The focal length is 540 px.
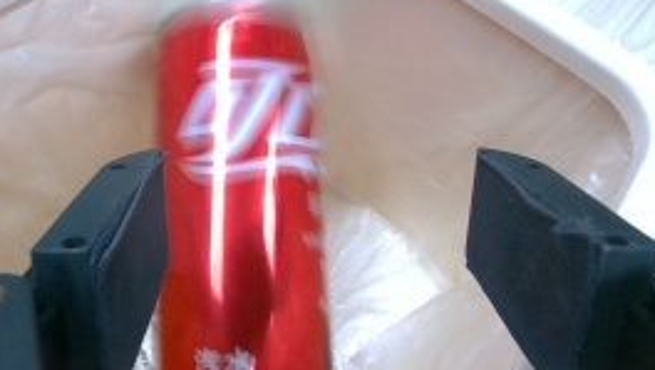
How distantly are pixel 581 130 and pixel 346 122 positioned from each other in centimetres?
10.2

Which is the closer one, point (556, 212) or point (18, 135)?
point (556, 212)

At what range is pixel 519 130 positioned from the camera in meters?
0.176

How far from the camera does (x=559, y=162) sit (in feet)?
0.555

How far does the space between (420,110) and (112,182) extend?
14.1 cm

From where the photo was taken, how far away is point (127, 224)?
0.243 ft

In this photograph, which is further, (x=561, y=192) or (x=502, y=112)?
(x=502, y=112)

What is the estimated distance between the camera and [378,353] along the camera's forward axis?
0.240m

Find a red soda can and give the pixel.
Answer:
[251, 227]

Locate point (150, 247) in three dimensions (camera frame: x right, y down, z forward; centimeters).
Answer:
(-2.8, 1.0, 8.5)

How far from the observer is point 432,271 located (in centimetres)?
25.8

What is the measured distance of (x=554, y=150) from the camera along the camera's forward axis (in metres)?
0.169

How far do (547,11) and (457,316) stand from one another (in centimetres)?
14.6

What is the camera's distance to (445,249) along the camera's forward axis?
250 millimetres

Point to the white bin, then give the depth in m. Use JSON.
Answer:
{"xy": [499, 13], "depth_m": 0.152}

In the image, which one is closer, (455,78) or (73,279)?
(73,279)

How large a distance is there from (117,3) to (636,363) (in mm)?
159

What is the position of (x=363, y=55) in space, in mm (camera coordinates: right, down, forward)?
(13, -49, 202)

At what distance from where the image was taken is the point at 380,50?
0.194 m
